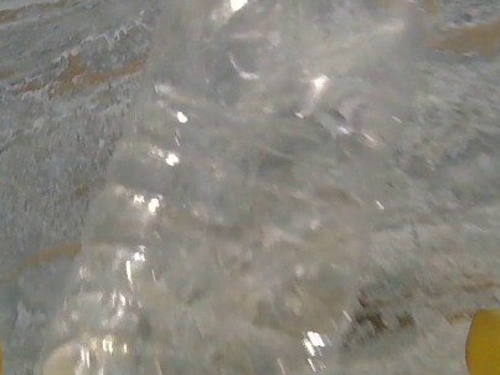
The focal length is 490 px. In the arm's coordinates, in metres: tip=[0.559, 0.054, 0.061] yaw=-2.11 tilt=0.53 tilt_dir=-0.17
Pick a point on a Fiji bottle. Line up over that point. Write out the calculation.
Fiji bottle: pixel (204, 320)
Spot straight below the gripper: (262, 294)
Offset right in the image ≈ -0.016 m
Offset up in the image ≈ -0.008 m
Image right, in the arm's axes = (cos(yaw), sin(yaw)) = (cos(-2.11), sin(-2.11)) = (-0.513, -0.858)
Image up, in the arm's axes = (-sin(yaw), cos(yaw)) = (0.858, -0.513)
Move = offset right × image right + offset up × image up = -0.016 × (-0.513, -0.858) + (-0.008) × (0.858, -0.513) = (0.001, 0.018) m
Goal = tip + move = (0.559, 0.054) + (0.001, 0.018) = (0.560, 0.072) m
Distance to move = √(0.001² + 0.018²) = 0.018 m
Lined up before moving (within 0.02 m)? 0.018 < 0.02, so yes
